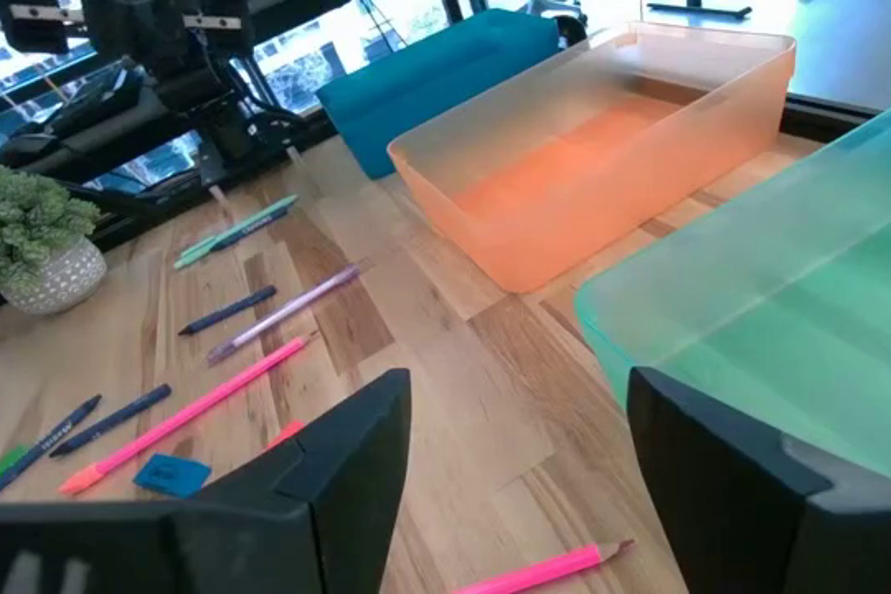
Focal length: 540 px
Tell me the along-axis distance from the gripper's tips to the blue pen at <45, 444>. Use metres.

approx. 0.229m

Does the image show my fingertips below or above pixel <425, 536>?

above

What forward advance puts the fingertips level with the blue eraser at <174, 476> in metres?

approx. 0.165m

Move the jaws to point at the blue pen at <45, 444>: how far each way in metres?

0.328m left, 0.181m down

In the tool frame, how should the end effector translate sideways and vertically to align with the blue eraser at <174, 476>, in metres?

0.193m left, 0.157m down

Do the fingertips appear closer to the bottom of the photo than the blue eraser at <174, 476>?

no

